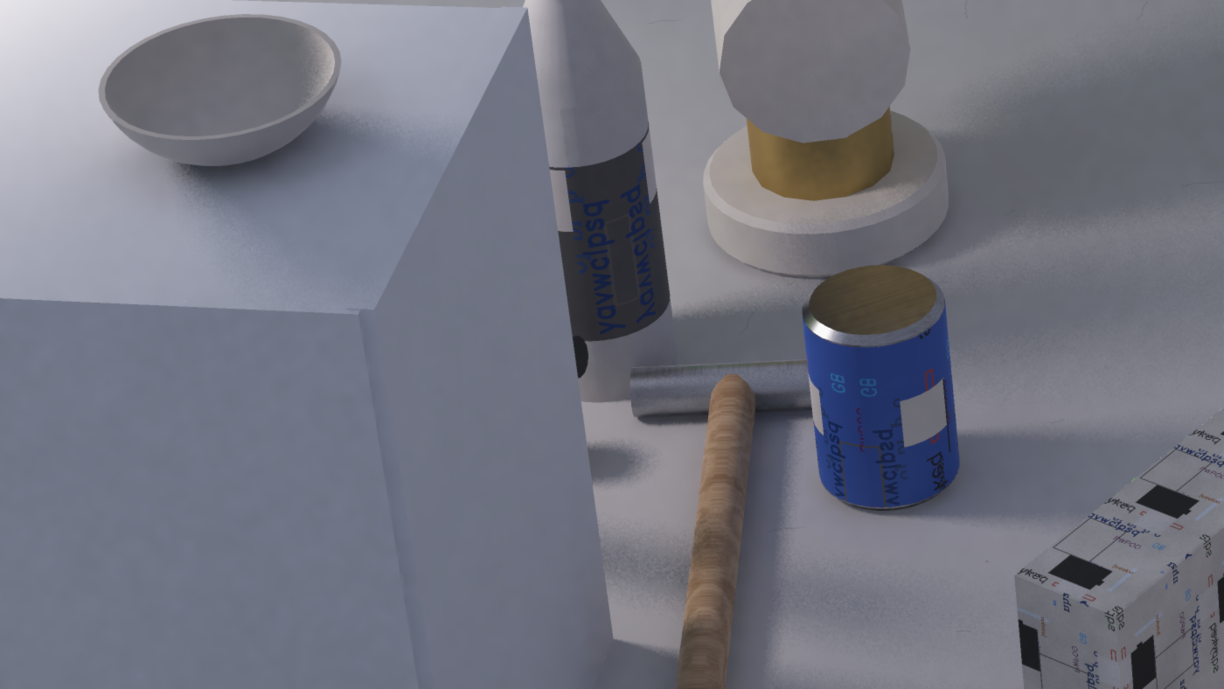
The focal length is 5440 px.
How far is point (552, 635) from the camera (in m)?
2.660
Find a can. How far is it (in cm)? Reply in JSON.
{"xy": [881, 387], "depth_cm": 279.1}
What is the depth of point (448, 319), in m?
2.467
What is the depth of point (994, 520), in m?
2.820
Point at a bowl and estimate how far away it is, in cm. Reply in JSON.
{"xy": [221, 87], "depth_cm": 252.4}
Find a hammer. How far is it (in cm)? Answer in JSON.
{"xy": [718, 487], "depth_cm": 282.8}
